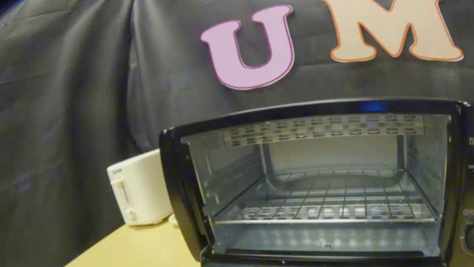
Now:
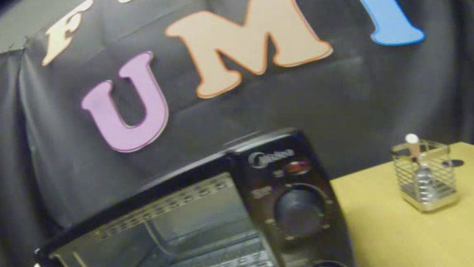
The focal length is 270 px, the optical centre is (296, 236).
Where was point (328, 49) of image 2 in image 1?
[460, 55]
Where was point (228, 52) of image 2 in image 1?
[369, 28]
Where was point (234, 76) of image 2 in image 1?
[370, 50]
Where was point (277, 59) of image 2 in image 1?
[413, 49]
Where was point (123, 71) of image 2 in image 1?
[256, 16]
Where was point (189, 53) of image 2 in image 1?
[332, 18]
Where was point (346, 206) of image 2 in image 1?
hidden
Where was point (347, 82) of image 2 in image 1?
[468, 89]
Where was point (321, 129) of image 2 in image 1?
hidden
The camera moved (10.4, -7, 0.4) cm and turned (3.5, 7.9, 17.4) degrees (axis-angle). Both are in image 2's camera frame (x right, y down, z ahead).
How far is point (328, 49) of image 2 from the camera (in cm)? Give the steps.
In image 1: (460, 55)
Lens distortion: too large to triangulate
Estimated depth ≈ 49.4 cm
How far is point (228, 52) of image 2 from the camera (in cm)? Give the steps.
In image 1: (369, 28)
Lens distortion: too large to triangulate
Estimated depth ≈ 49.1 cm
